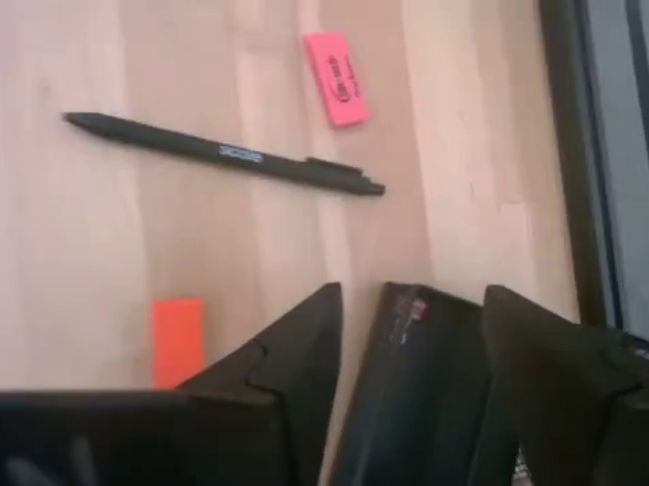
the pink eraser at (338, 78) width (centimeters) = 2
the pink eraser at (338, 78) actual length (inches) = 2
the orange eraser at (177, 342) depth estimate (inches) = 8
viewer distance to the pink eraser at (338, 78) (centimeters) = 22
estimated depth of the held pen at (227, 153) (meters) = 0.20
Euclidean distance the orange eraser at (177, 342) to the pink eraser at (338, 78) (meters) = 0.15
